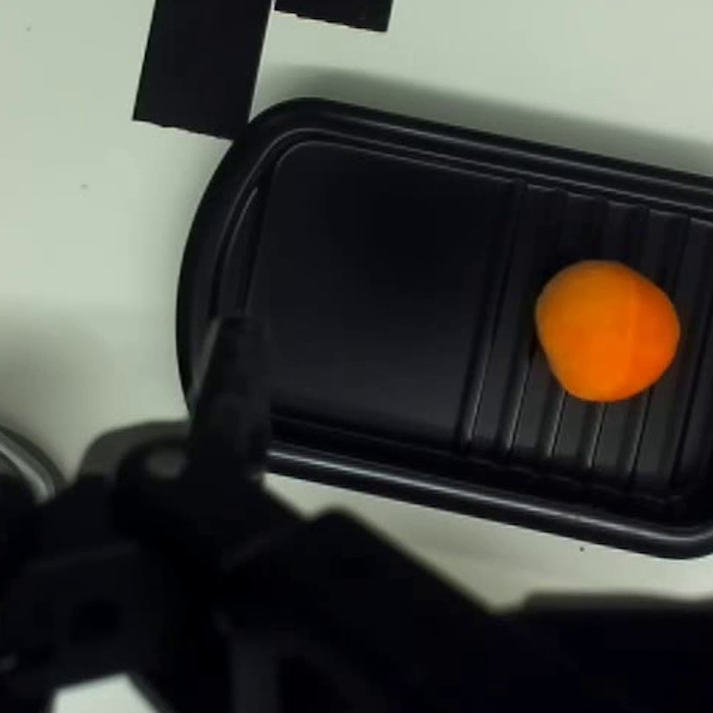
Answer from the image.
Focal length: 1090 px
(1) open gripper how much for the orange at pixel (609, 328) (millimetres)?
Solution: about 56 millimetres
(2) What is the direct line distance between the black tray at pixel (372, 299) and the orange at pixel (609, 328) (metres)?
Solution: about 0.104 metres
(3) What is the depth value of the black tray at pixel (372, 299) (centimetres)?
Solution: about 48.0 centimetres
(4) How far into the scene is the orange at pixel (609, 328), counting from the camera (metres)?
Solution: about 0.435 metres
